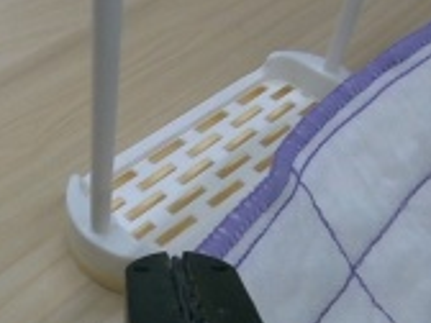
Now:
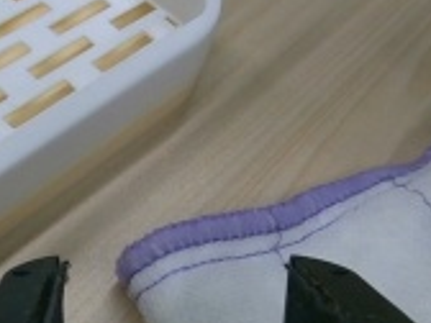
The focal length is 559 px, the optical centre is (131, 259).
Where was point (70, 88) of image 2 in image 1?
hidden
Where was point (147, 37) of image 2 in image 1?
hidden
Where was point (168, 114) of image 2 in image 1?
hidden
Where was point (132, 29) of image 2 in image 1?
hidden
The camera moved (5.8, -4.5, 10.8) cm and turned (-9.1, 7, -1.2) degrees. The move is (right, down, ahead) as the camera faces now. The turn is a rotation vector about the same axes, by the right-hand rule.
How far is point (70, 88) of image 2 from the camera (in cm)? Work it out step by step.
In image 1: hidden, so can't triangulate
Depth ≈ 14.9 cm
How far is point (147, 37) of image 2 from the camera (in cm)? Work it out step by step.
In image 1: hidden, so can't triangulate
Depth ≈ 16.3 cm
